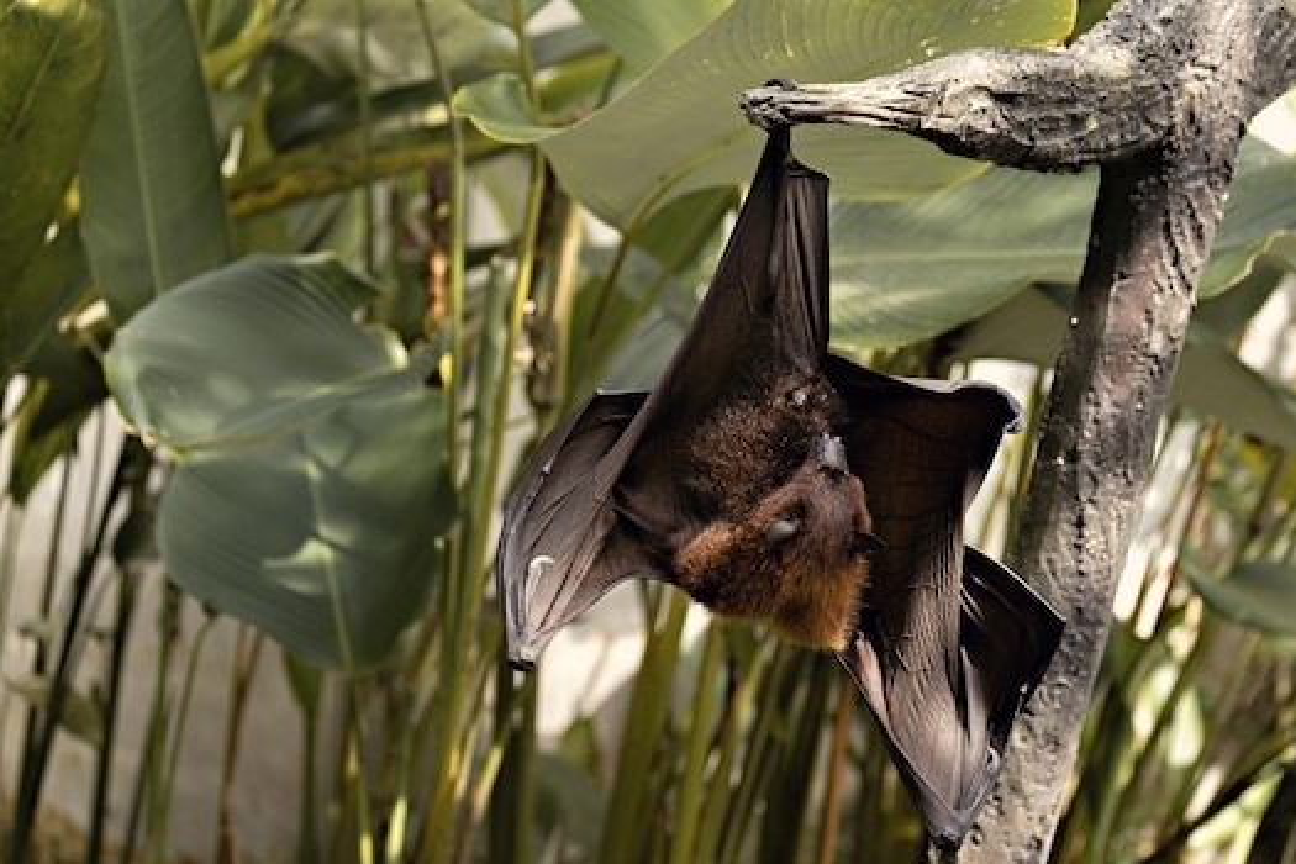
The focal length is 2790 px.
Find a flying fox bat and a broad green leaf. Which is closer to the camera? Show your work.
Flying fox bat: at (796, 504), depth ≈ 155.4 cm
Broad green leaf: at (1045, 243), depth ≈ 219.6 cm
Comparison: 155.4 < 219.6
Closer: flying fox bat
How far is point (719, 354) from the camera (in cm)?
161.1
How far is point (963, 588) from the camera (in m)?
1.622
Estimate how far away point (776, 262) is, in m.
1.586
